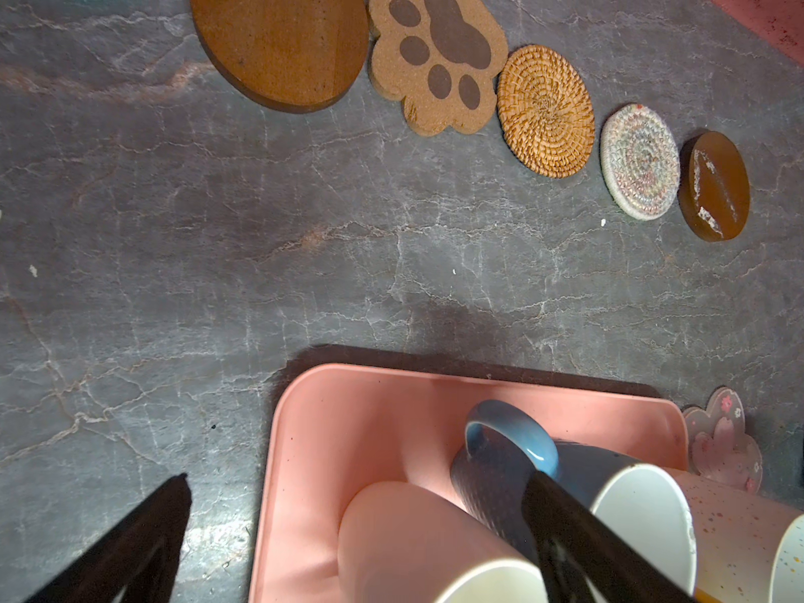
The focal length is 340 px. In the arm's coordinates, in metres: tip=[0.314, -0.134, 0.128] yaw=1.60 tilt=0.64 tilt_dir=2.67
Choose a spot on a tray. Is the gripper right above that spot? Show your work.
Tray: at (368, 425)
Spot straight below the gripper: (289, 409)
Offset right in the picture ≈ 0.052 m
Offset up in the picture ≈ -0.016 m
Picture right, in the arm's axes = (cos(yaw), sin(yaw)) = (cos(1.60), sin(1.60)) = (-0.029, 1.000)
Picture up, in the arm's axes = (-sin(yaw), cos(yaw)) = (-1.000, -0.029)
Move = offset right × picture right + offset up × picture up = 0.052 × (-0.029, 1.000) + (-0.016) × (-1.000, -0.029) = (0.014, 0.052) m
Goal = tip + move = (0.314, -0.134) + (0.014, 0.052) = (0.328, -0.082) m
Length of the move = √(0.014² + 0.052²) = 0.054 m
Lined up (within 0.02 m)? 0.054 ≥ 0.02, so no
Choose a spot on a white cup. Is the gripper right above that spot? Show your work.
White cup: at (415, 551)
Spot straight below the gripper: (289, 409)
Offset right in the picture ≈ 0.042 m
Offset up in the picture ≈ -0.044 m
Picture right, in the arm's axes = (cos(yaw), sin(yaw)) = (cos(1.60), sin(1.60)) = (-0.029, 1.000)
Picture up, in the arm's axes = (-sin(yaw), cos(yaw)) = (-1.000, -0.029)
Move = offset right × picture right + offset up × picture up = 0.042 × (-0.029, 1.000) + (-0.044) × (-1.000, -0.029) = (0.043, 0.043) m
Goal = tip + move = (0.314, -0.134) + (0.043, 0.043) = (0.357, -0.091) m
Length of the move = √(0.043² + 0.043²) = 0.061 m
Lined up (within 0.02 m)? 0.061 ≥ 0.02, so no
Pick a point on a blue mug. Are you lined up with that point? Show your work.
Blue mug: at (633, 507)
Spot straight below the gripper: (289, 409)
Offset right in the picture ≈ 0.173 m
Offset up in the picture ≈ -0.048 m
Picture right, in the arm's axes = (cos(yaw), sin(yaw)) = (cos(1.60), sin(1.60)) = (-0.029, 1.000)
Picture up, in the arm's axes = (-sin(yaw), cos(yaw)) = (-1.000, -0.029)
Move = offset right × picture right + offset up × picture up = 0.173 × (-0.029, 1.000) + (-0.048) × (-1.000, -0.029) = (0.043, 0.174) m
Goal = tip + move = (0.314, -0.134) + (0.043, 0.174) = (0.357, 0.040) m
Length of the move = √(0.043² + 0.174²) = 0.179 m
Lined up (within 0.02 m)? 0.179 ≥ 0.02, so no
